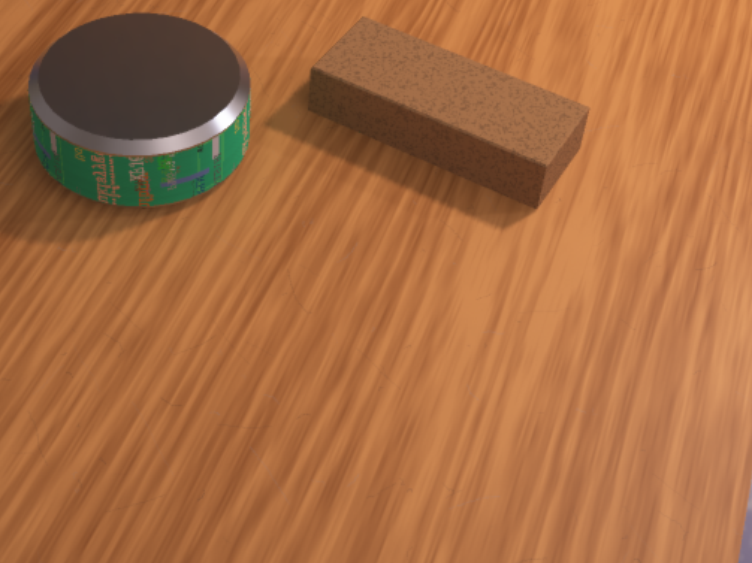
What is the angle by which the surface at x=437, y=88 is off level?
0°.
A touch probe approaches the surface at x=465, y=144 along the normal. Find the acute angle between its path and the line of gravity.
90°.
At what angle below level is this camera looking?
47°.
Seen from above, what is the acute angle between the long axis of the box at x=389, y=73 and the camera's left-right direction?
29°.
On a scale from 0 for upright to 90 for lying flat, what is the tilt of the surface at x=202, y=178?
0°.
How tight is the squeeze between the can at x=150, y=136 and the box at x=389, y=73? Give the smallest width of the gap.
2.7 centimetres.
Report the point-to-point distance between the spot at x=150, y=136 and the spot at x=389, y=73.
10.7 centimetres.
